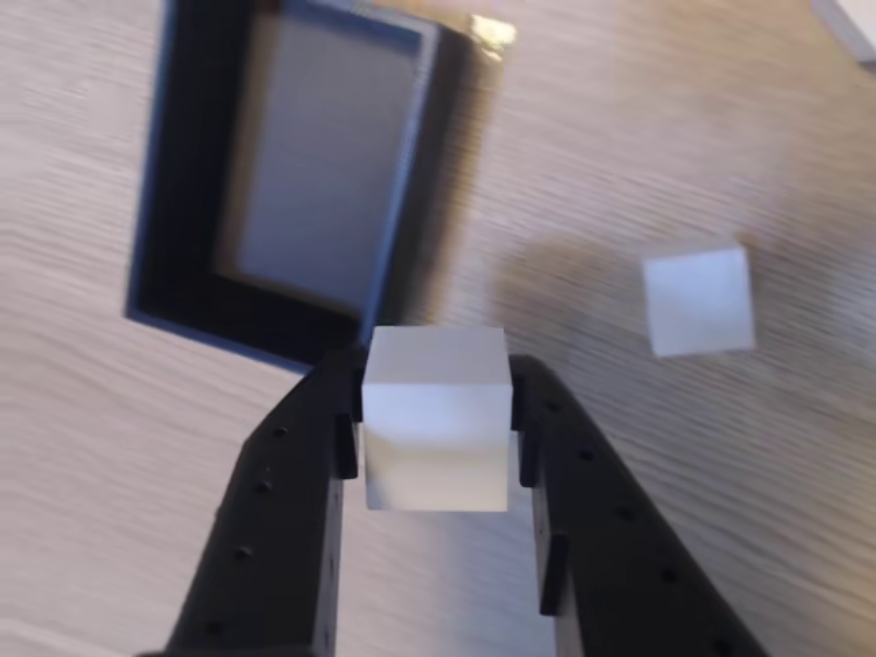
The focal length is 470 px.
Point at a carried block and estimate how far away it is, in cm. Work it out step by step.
Location: (434, 434)
Endpoints: (363, 419), (509, 419)
Size in the image = 509 - 363 = 146 px
True size ≈ 3.4 cm
Distance = focal length · true size / size in the image = 470 · 3.4 / 146 = 10.9 cm
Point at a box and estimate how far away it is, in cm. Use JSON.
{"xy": [193, 164], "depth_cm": 15.6}
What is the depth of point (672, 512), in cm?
17.5
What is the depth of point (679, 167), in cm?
15.5
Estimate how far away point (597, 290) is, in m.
0.17
